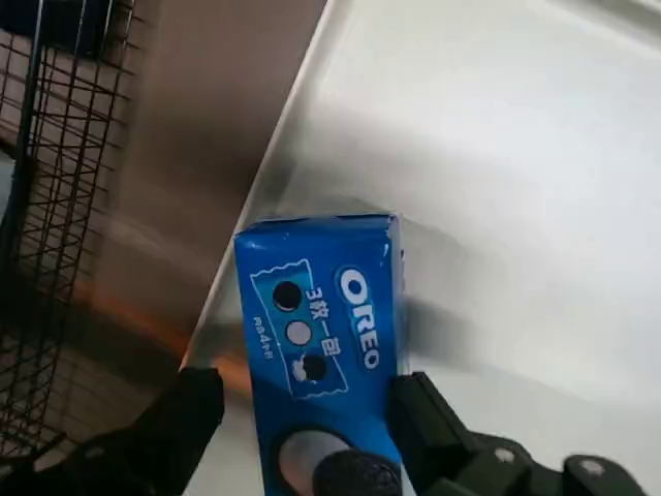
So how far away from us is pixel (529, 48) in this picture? approximately 16.6 cm
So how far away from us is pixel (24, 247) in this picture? approximately 23.4 cm
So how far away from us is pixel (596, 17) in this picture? approximately 15.9 cm
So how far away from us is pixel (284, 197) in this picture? approximately 20.0 cm
